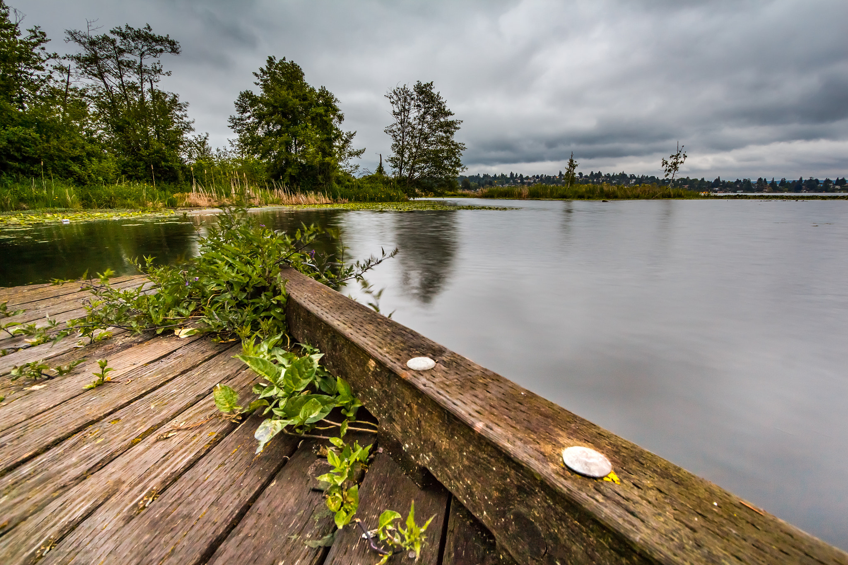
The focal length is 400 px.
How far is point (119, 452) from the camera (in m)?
0.848
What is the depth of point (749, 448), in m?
1.081
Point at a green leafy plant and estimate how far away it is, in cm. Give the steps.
Position in the image: (220, 283)
Opposite edges: (68, 323), (396, 250)
Apparent size = √((396 - 68)² + (323 - 250)²) = 336 px
Real size ≈ 110.0 cm
Distance from the camera = focal length · real size / apparent size = 400 · 110.0 / 336 = 131.0 cm
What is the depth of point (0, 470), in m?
0.815
